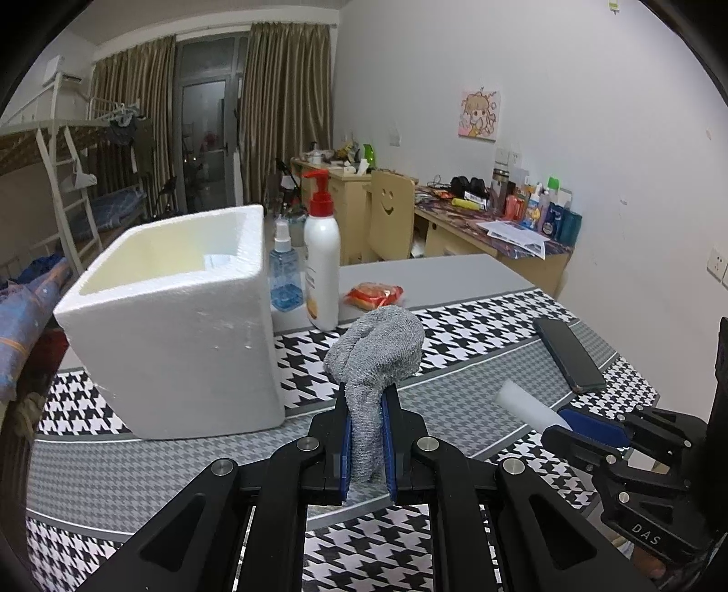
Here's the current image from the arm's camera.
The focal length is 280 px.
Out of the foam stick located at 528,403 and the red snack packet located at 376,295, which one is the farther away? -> The red snack packet is further away.
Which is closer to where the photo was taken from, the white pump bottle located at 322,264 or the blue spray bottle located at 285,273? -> The white pump bottle, I think.
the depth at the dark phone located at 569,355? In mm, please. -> Roughly 339 mm.
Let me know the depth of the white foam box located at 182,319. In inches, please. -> Approximately 5.8 in.
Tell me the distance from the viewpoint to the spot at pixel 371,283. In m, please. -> 0.442 m.
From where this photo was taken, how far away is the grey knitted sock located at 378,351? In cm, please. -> Estimated at 11.0 cm.
